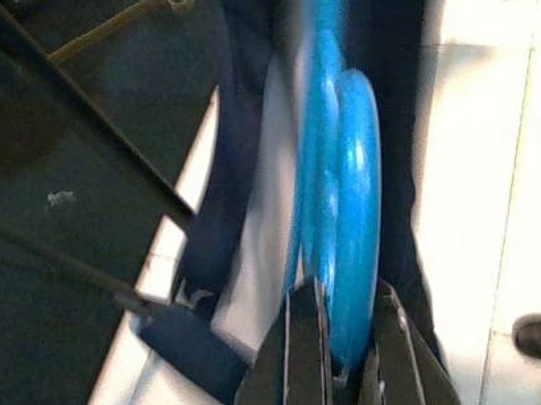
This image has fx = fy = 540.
Prompt: Camera-to-point at (x=484, y=288) range?
a: 53.8 cm
b: 33.9 cm
c: 85.3 cm
Response: c: 85.3 cm

Prompt: Could you estimate how much farther the point at (x=515, y=54) is from the camera than the point at (x=507, y=292)?
a: 19.8 cm
b: 10.3 cm
Response: a: 19.8 cm

Prompt: Camera distance of the point at (x=483, y=96)?
a: 206.2 cm
b: 24.5 cm
c: 101.3 cm
d: 49.8 cm
Response: c: 101.3 cm

Prompt: Estimate the camera's range to the point at (x=351, y=363).
a: 8.7 cm
b: 4.3 cm
Response: a: 8.7 cm

Prompt: Estimate depth: the point at (x=360, y=207).
a: 5.1 cm
b: 9.0 cm
Response: b: 9.0 cm

Prompt: How far away from the viewer does the point at (x=516, y=29) sit?
a: 48.8 cm
b: 106.2 cm
Response: b: 106.2 cm

Prompt: Find the real distance, not the image one, between the point at (x=483, y=96) and the point at (x=484, y=288).
a: 38.6 cm
b: 24.4 cm
c: 61.0 cm
d: 15.5 cm
Response: a: 38.6 cm

